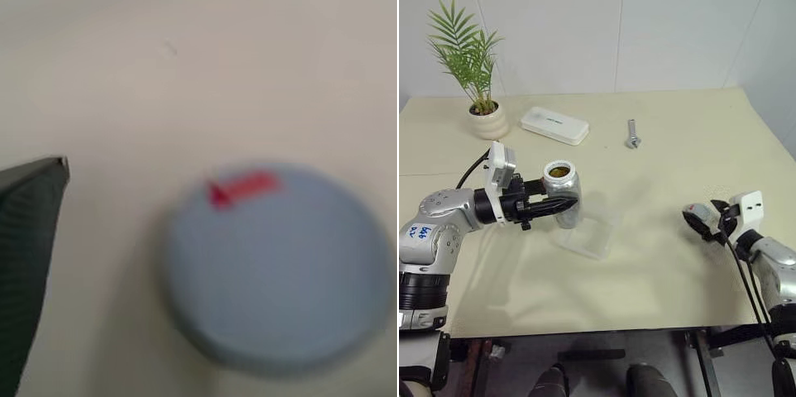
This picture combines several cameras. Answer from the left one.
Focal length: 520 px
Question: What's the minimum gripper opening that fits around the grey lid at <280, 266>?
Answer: around 4.9 cm

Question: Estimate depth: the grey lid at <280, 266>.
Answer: around 10.4 cm

